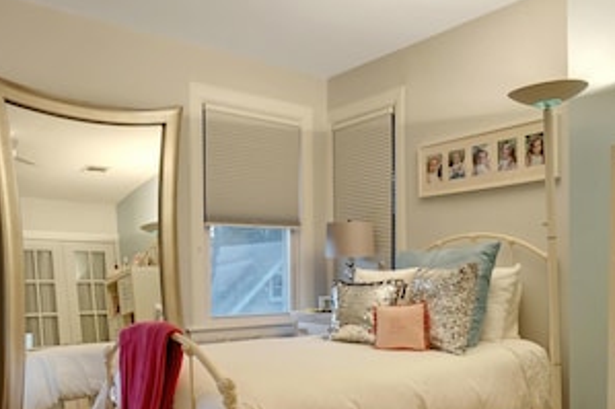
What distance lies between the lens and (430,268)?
2985 millimetres

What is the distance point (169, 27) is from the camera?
366 cm

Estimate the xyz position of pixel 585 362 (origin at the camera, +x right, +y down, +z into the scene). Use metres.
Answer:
(1.38, 0.80, 2.75)

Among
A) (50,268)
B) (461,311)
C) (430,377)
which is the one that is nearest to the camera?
(430,377)

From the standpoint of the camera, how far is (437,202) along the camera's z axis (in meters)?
3.69

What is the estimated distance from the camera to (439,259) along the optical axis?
3155mm

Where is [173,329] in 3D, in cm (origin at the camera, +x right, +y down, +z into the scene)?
(-46, 44, 190)

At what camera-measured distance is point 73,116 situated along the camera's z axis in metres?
3.35

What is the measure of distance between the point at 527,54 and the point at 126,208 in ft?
8.20

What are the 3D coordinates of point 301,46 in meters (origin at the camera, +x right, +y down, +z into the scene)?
(-0.04, -1.04, 3.96)

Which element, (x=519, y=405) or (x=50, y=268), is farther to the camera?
(x=50, y=268)

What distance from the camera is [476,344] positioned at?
8.87 feet

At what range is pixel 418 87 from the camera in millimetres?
3887

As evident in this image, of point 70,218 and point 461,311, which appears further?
point 70,218

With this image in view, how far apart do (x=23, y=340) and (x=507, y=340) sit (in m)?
2.54

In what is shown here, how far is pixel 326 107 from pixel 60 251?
233cm

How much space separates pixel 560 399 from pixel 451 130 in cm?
174

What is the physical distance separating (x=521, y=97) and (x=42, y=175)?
8.32 ft

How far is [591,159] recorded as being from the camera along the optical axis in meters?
2.84

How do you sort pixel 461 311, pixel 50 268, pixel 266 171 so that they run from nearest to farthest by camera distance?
pixel 461 311
pixel 50 268
pixel 266 171

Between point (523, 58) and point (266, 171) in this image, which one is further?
point (266, 171)

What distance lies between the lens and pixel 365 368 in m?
2.21

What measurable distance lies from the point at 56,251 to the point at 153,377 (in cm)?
158
